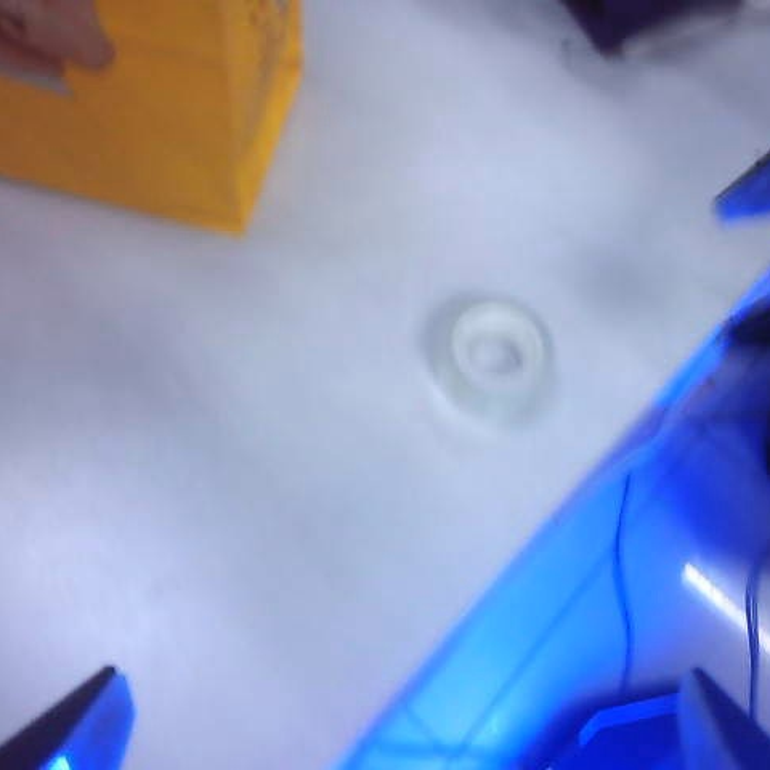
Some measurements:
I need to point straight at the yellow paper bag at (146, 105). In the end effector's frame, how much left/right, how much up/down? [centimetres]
Go 10.2 cm to the left and 4.3 cm up.

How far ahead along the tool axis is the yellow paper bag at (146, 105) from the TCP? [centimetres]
Something like 19.5 cm.

